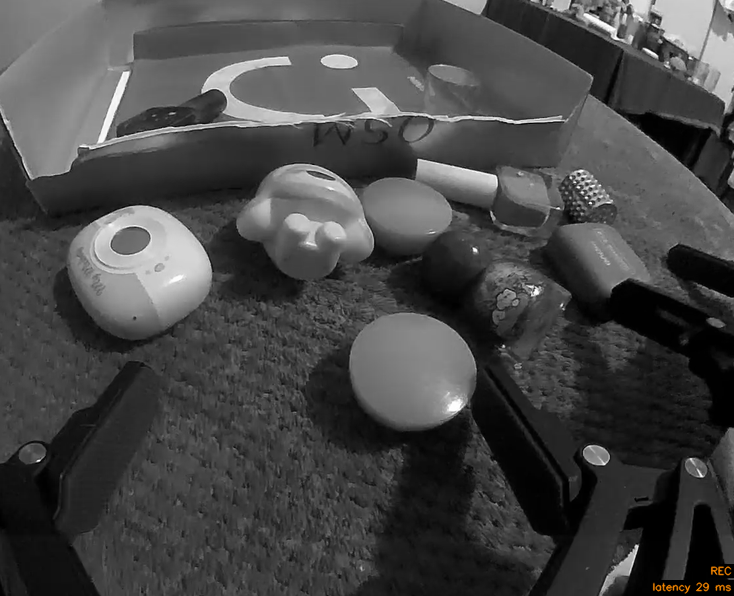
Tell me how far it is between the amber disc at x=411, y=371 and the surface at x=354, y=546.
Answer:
The vector from the amber disc at x=411, y=371 to the surface at x=354, y=546 has a length of 5.1 centimetres.
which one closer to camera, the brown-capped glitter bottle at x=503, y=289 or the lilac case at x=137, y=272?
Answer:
Weighing the brown-capped glitter bottle at x=503, y=289 against the lilac case at x=137, y=272 for camera distance, the nearer is the lilac case.
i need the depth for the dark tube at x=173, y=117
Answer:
The dark tube at x=173, y=117 is at a depth of 16.6 centimetres.
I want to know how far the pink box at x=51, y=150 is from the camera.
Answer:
Looking through the camera, the pink box at x=51, y=150 is about 14.7 centimetres away.
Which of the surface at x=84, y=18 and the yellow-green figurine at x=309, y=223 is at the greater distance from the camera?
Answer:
For the surface at x=84, y=18 versus the yellow-green figurine at x=309, y=223, the deeper object is the surface at x=84, y=18.
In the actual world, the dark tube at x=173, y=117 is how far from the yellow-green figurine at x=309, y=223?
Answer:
Measured point to point, the dark tube at x=173, y=117 and the yellow-green figurine at x=309, y=223 are 10.5 centimetres apart.
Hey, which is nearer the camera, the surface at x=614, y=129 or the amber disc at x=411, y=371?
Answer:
Between the amber disc at x=411, y=371 and the surface at x=614, y=129, the nearer to the camera turns out to be the amber disc at x=411, y=371.
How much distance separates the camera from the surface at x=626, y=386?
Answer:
From where the picture was taken, the surface at x=626, y=386 is about 14.0 centimetres away.
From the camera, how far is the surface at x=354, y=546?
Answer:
The depth of the surface at x=354, y=546 is 9.3 centimetres.
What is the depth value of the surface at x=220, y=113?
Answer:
The surface at x=220, y=113 appears at a camera distance of 21.5 centimetres.
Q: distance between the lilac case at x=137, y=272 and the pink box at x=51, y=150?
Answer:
The 3D distance between the lilac case at x=137, y=272 and the pink box at x=51, y=150 comes to 11.5 centimetres.
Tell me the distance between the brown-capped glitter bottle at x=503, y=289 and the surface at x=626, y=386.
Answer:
Going straight from the brown-capped glitter bottle at x=503, y=289 to the surface at x=626, y=386 covers 7.5 centimetres.
